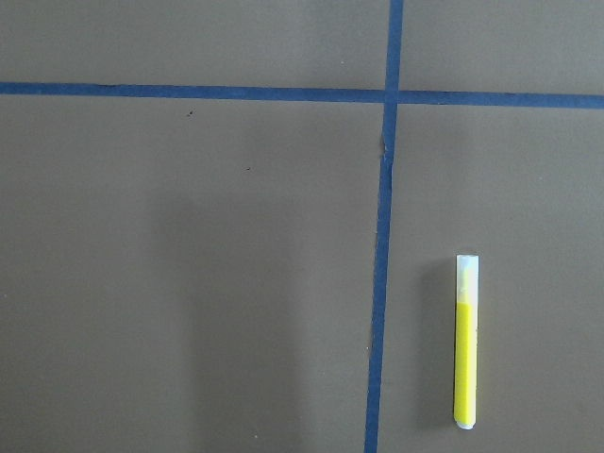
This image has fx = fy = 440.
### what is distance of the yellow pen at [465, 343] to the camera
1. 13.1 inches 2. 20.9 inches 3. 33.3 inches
1.

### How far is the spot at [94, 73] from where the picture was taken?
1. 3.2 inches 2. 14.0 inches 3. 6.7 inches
2.

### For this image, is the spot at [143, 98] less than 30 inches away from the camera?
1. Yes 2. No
1.

